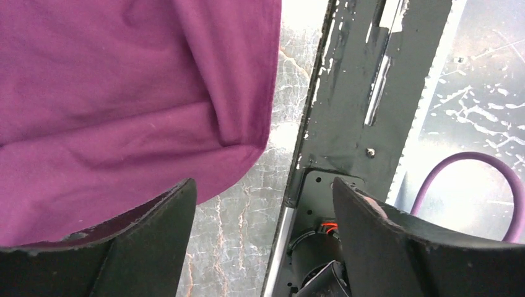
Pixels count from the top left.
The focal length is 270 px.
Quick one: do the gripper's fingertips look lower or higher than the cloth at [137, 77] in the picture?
lower
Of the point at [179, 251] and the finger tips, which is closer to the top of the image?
the finger tips
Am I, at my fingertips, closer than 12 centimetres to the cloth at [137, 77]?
nope
